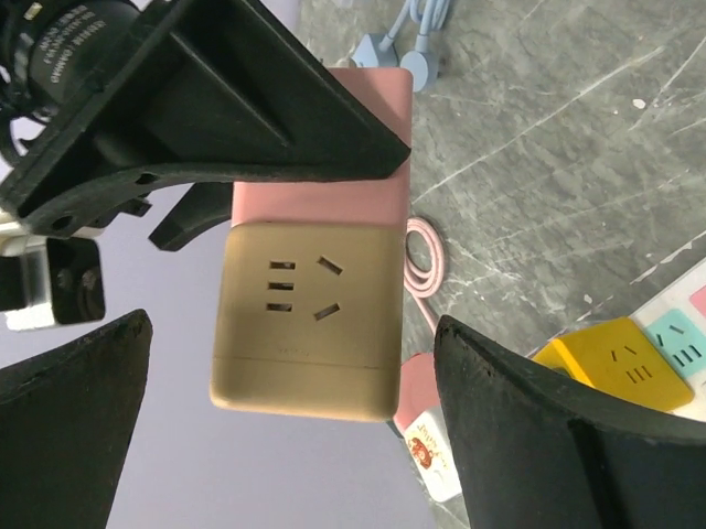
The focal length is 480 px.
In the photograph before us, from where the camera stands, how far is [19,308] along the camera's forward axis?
185 millimetres

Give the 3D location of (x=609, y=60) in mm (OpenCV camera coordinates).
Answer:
(165, -132, 321)

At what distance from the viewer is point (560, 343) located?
0.965 feet

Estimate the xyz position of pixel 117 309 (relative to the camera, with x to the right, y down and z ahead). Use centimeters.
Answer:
(-37.7, 7.2, 72.9)

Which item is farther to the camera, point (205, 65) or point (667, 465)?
point (205, 65)

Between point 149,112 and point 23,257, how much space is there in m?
0.092

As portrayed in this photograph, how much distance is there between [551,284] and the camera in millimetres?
408

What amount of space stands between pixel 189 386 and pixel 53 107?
590 mm

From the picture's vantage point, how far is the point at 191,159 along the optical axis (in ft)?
0.506

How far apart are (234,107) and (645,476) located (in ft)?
0.463

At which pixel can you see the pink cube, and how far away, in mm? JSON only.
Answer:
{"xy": [332, 203], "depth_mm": 154}

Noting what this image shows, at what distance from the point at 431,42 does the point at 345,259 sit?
0.396 metres

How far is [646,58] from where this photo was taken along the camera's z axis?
301mm

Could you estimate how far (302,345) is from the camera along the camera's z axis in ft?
0.451

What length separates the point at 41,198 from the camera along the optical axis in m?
0.142

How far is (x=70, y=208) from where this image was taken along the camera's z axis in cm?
14.5

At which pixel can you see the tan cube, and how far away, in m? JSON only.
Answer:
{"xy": [309, 320], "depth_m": 0.140}

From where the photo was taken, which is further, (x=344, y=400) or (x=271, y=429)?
(x=271, y=429)

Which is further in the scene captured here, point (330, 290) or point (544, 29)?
point (544, 29)
